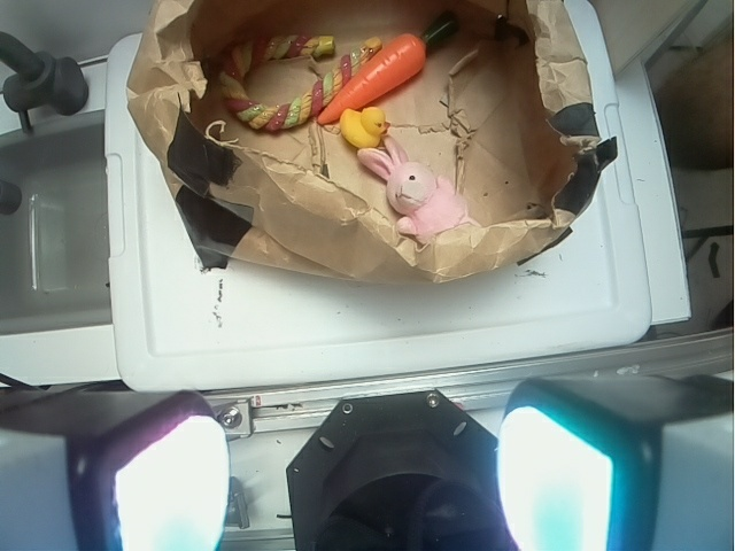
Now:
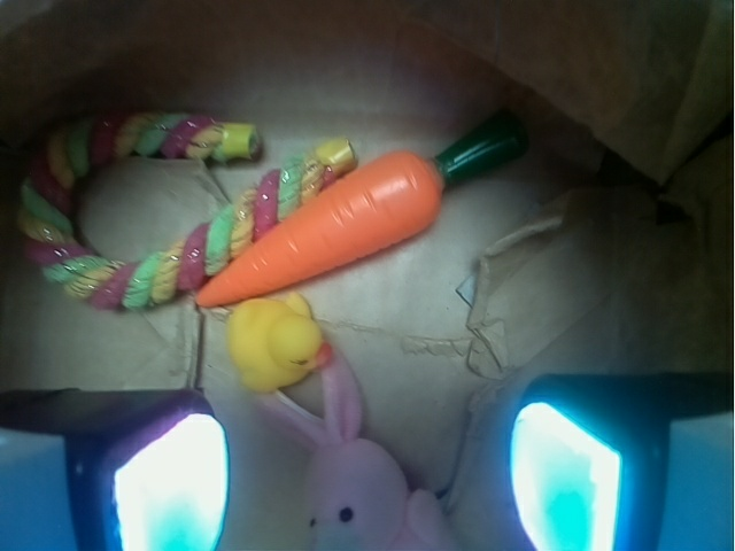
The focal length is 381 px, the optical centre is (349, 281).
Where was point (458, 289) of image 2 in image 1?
[440, 100]
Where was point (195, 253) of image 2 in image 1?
[319, 91]
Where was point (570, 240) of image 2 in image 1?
[488, 69]
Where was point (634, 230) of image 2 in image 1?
[514, 56]
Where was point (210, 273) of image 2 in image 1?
[324, 104]
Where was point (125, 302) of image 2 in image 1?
[286, 121]
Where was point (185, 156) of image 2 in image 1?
[300, 54]
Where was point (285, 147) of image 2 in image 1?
[345, 47]
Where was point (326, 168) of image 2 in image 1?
[370, 50]
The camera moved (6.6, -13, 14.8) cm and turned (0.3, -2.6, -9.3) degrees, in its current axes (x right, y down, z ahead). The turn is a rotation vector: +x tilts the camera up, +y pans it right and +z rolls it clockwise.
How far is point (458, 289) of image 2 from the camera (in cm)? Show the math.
Match in image 1: (440, 100)
Lens distortion: small
Corrected for the turn = (440, 100) rotated by (-0.3, 2.6, 9.3) degrees = (487, 119)
Parallax in y = 119 - 289 = -170 px
Pixels from centre = 119 - 281 = -162 px
Depth = (focal length · move down - pixels from centre · move ahead) / parallax = (381 · (-13) - (-162) · 14.8) / (-170) = (-4953 - (-2397.6)) / (-170) = -2555.4 / (-170) = 15.0 cm
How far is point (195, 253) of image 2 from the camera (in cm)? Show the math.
Match in image 1: (319, 91)
Lens distortion: small
Corrected for the turn = (319, 91) rotated by (-0.3, 2.6, 9.3) degrees = (367, 93)
Parallax in x = 367 - 195 = 172 px
Pixels from centre = 367 - 349 = 18 px
Depth = (focal length · move right - pixels from centre · move ahead) / parallax = (381 · 6.6 - 18 · 14.8) / 172 = (2514.6 - 266.4) / 172 = 2248.2 / 172 = 13.1 cm
